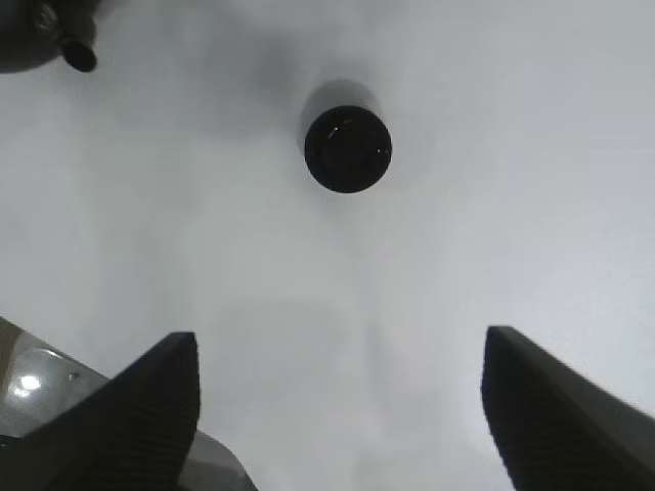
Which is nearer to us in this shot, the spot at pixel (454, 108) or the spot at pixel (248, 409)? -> The spot at pixel (454, 108)
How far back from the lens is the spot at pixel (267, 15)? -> 34.6 cm
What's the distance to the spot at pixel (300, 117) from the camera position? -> 34.9 cm
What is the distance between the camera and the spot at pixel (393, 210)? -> 34.4 cm
